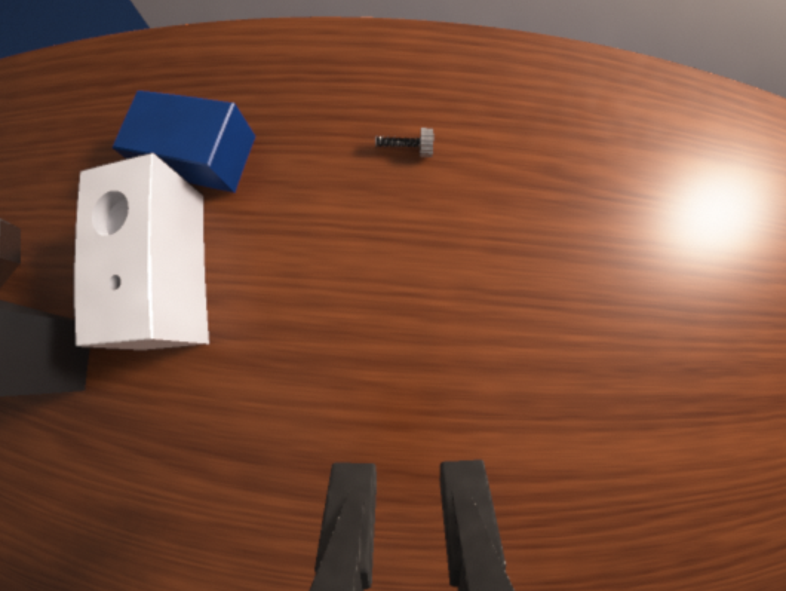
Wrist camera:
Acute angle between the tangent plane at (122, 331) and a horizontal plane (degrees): 1
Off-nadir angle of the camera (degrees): 7
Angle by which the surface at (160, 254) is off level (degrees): 90
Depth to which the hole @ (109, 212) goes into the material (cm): 1
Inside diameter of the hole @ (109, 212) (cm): 2
